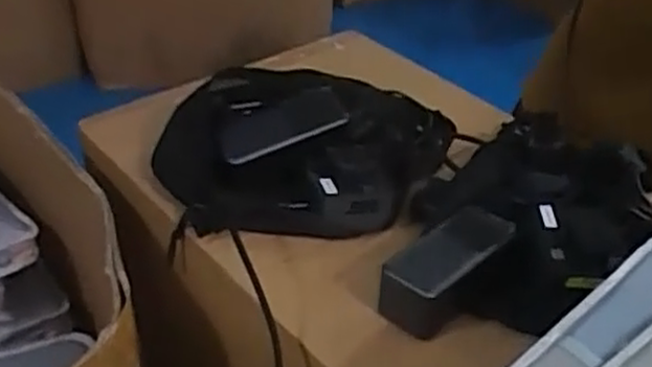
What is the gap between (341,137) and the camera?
809 millimetres

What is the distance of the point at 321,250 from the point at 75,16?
72.36 inches

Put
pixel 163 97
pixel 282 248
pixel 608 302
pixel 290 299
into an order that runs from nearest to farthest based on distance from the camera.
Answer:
pixel 608 302, pixel 290 299, pixel 282 248, pixel 163 97

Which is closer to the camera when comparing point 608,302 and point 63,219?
point 608,302

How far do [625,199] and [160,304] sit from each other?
1.490 feet

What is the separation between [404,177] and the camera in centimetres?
81.6

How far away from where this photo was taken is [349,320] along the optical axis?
642mm

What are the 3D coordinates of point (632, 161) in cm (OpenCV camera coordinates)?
(28.0, -2.0, 71.3)

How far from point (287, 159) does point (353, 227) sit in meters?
0.093

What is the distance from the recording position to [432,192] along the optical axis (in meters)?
0.805

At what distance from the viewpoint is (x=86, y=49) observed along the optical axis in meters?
2.362

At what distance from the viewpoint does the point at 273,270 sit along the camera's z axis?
695mm

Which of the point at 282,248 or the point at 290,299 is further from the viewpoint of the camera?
the point at 282,248

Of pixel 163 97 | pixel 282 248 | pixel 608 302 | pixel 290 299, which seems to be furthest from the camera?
pixel 163 97

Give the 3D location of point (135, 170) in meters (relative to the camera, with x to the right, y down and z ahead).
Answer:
(-0.194, -0.013, 0.805)

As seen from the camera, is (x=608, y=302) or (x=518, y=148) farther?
(x=518, y=148)

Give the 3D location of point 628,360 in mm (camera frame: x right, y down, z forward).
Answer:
(164, 96, 427)

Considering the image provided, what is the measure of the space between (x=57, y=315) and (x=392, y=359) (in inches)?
20.61

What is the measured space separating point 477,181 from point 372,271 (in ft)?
0.604

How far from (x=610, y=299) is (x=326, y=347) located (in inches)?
9.30

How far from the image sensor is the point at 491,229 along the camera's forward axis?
0.660 metres

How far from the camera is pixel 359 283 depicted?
0.664m

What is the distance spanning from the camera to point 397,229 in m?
0.736
